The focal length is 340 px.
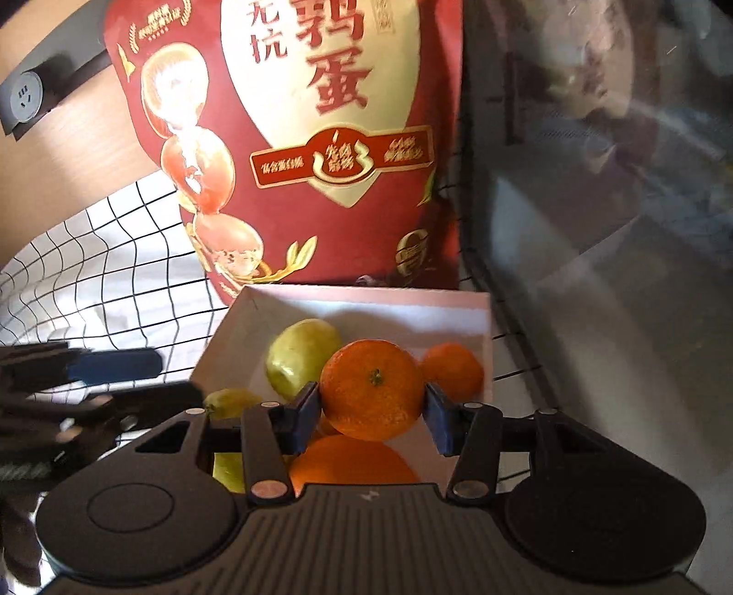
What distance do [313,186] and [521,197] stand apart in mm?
138

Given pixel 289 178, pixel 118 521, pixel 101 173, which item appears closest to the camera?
pixel 118 521

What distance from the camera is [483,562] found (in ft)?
0.126

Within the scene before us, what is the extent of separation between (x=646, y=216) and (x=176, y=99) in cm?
31.5

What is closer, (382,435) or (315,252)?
(382,435)

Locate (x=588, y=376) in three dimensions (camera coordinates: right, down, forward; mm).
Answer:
(119, 37, 158)

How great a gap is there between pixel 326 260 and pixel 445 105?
0.138 m

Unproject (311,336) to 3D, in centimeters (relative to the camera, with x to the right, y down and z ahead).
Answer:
(-4.1, 1.9, 23.4)

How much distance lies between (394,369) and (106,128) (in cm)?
38.2

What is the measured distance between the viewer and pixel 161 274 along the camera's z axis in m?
0.339

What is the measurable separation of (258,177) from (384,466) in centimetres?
19.4

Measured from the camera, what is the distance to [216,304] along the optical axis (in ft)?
1.175

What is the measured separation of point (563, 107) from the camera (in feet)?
0.621

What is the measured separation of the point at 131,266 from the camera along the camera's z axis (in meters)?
0.337

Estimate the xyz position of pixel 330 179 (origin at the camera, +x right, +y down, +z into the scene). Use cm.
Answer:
(-2.6, -8.3, 20.8)

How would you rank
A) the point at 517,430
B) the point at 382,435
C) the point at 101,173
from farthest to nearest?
1. the point at 101,173
2. the point at 382,435
3. the point at 517,430

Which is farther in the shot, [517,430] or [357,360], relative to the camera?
[357,360]

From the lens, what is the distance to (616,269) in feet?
0.454

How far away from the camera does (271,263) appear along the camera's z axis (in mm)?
257

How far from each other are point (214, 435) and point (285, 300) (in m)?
0.191

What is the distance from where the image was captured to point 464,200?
0.844 feet

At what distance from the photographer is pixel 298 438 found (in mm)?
93

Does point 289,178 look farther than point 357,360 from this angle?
Yes
